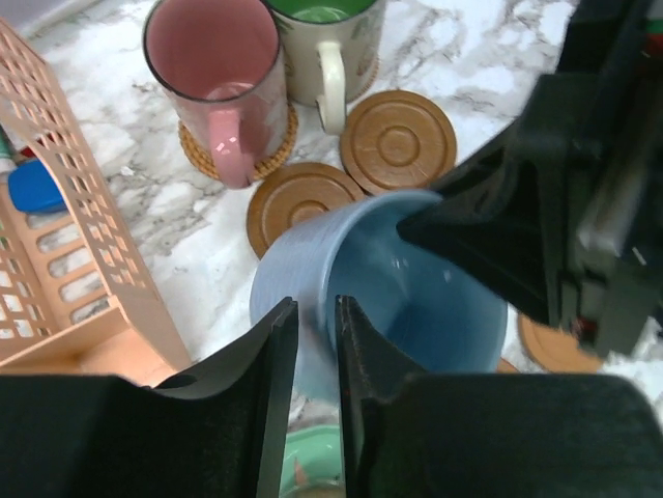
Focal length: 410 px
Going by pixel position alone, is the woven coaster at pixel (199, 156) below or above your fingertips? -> above
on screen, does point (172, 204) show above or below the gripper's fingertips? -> above
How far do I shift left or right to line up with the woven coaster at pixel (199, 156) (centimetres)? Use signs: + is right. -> -11.3
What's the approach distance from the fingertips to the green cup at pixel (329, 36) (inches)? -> 8.5
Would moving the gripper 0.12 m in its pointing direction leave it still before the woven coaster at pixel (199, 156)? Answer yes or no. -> yes
